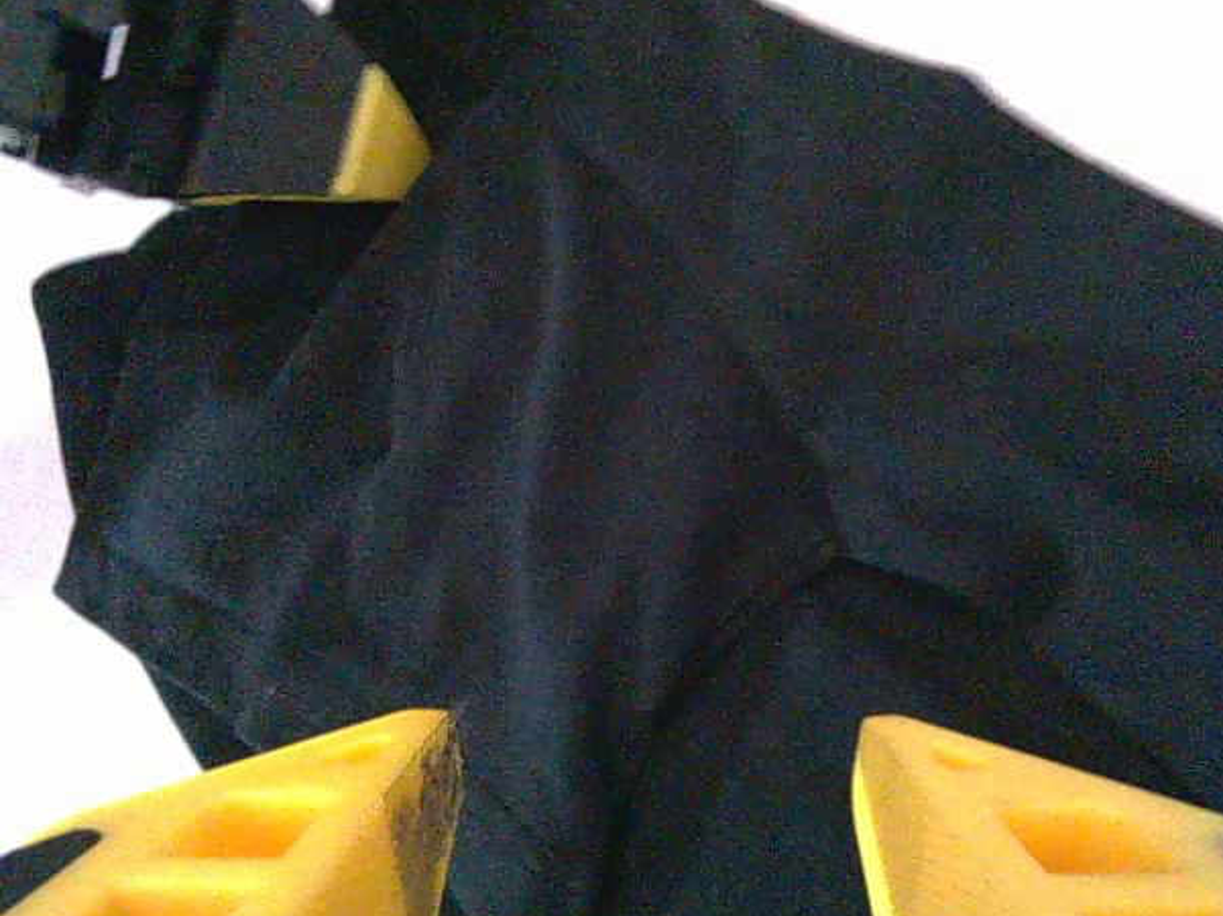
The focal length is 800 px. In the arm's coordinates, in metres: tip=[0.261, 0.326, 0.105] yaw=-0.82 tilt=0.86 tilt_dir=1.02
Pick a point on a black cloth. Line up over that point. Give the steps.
Black cloth: pixel (758, 404)
Going straight down, the gripper lands at: (770, 757)
Gap right in the picture ~ 0.001 m
Gap up in the picture ~ 0.080 m
Picture right, in the arm's axes = (cos(yaw), sin(yaw)) = (cos(-0.82), sin(-0.82)) = (0.682, -0.731)
Picture up, in the arm's axes = (-sin(yaw), cos(yaw)) = (0.731, 0.682)
Move = gap right * picture right + gap up * picture up = 0.001 * (0.682, -0.731) + 0.080 * (0.731, 0.682) = (0.059, 0.054) m
Target = tip + move = (0.261, 0.326) + (0.059, 0.054) = (0.320, 0.380) m
Distance to move = sqrt(0.059**2 + 0.054**2) = 0.080 m
Lined up before moving (within 0.02 m)? 0.080 >= 0.02, so no
